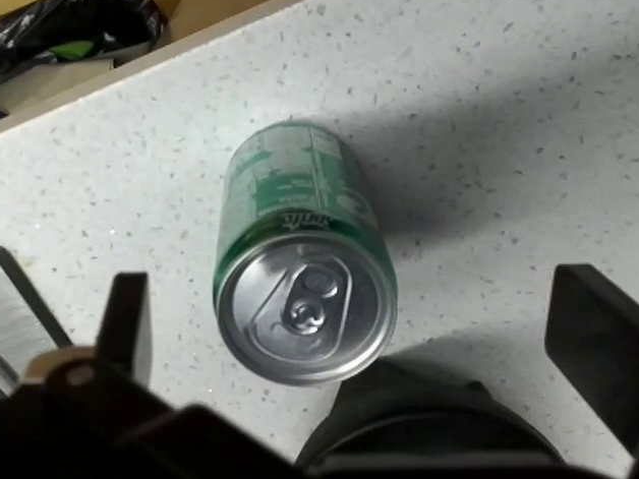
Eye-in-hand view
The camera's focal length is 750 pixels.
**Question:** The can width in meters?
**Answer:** 0.051

